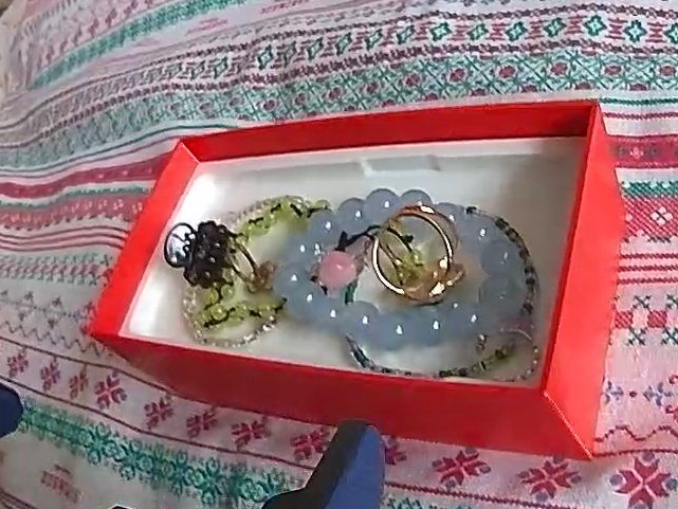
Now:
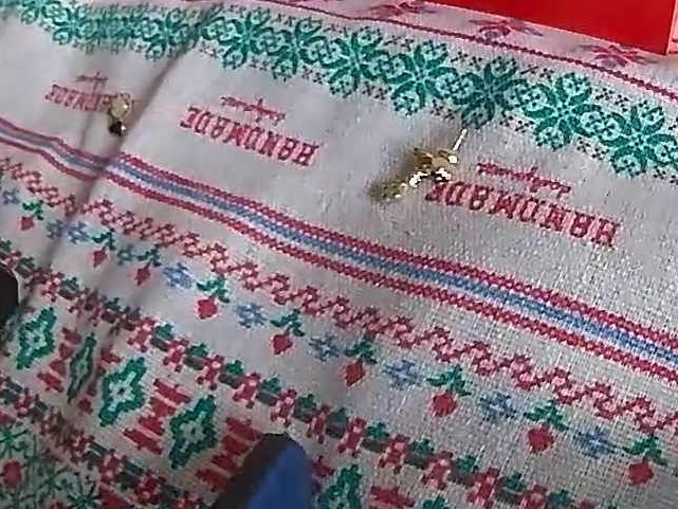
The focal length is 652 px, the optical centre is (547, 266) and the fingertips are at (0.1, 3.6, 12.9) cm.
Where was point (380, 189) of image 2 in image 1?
out of view
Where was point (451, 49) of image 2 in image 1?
[423, 504]
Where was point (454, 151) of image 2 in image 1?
out of view
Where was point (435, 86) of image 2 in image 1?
out of view
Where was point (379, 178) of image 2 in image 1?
out of view
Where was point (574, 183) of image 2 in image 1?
out of view
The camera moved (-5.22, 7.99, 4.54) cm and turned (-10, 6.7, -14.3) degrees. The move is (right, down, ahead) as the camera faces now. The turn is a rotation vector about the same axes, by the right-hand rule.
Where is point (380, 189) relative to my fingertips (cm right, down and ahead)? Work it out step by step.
Same point in image 1: out of view, so can't triangulate
Estimated depth ≈ 14.4 cm
Right of the camera = (x − centre x) × depth / focal length = (380 − 547) × 14.4 / 652 = -3.7 cm
Down from the camera = (y − centre y) × depth / focal length = (189 − 266) × 14.4 / 652 = -1.7 cm
From the fingertips = (right, down, depth) − fingertips = (-3.7, -1.7, 14.4) − (0.1, 3.6, 12.9) = (-3.8, -5.3, 1.5) cm
If I closed now, would that point be between the fingertips? no
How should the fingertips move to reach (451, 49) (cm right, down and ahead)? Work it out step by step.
Same point in image 1: (423, 504)
Lens distortion: too large to triangulate
Estimated depth ≈ 15.5 cm
Right of the camera ≈ -2.4 cm
Down from the camera ≈ -5.4 cm
From the fingertips = (right, down, depth) − fingertips = (-2.4, -5.4, 15.5) − (0.1, 3.6, 12.9) = (-2.5, -9.0, 2.6) cm
If I closed now, would that point be between the fingertips? no
